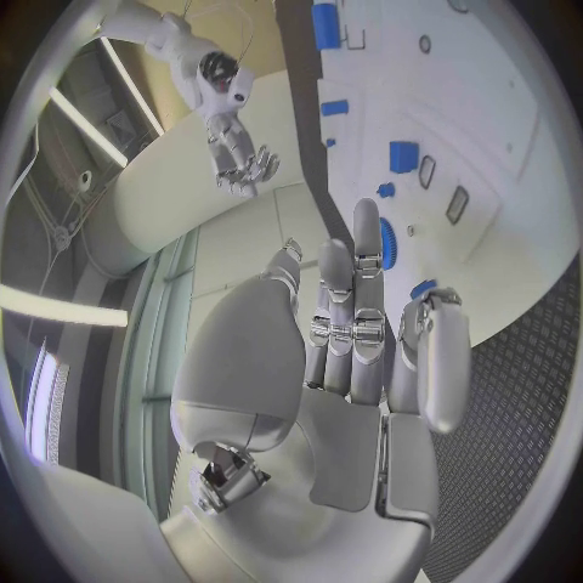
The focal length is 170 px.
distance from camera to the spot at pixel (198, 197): 45.7 inches
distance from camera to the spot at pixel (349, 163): 9.3 inches
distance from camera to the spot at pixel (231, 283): 45.5 inches
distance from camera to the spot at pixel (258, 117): 35.1 inches
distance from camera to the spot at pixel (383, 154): 5.8 inches
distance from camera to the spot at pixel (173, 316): 48.0 inches
